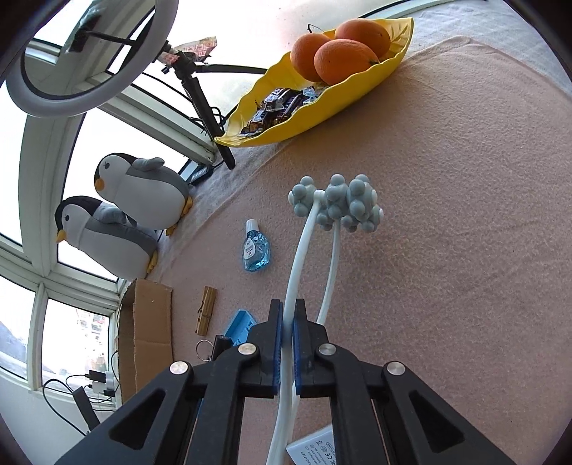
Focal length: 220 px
1. Looking at the small blue bottle, how wide is it? Report lengths in mm. Just the number.
25
2. Which one is more in the foreground, the small blue bottle or the cardboard box near (143, 341)?
small blue bottle
